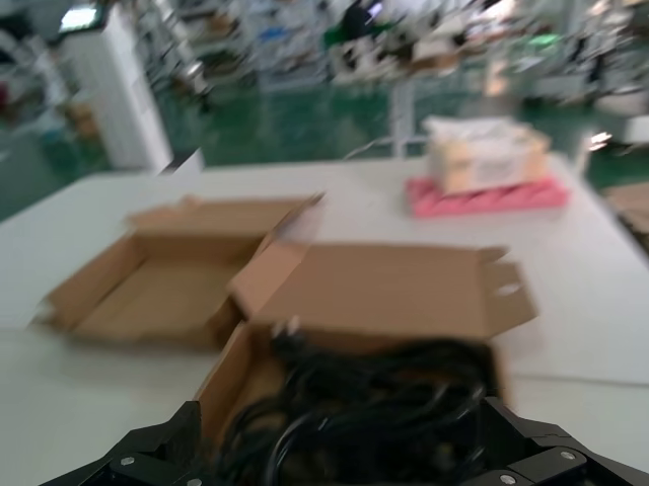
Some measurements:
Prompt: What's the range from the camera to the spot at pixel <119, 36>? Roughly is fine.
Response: 224 cm

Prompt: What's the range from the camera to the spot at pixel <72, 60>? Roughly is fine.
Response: 222 cm

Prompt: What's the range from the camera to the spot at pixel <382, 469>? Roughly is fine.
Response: 26 cm

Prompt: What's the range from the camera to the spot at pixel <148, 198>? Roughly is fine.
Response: 89 cm

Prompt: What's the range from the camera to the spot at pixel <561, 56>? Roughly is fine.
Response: 272 cm

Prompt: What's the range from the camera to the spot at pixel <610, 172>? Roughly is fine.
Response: 202 cm

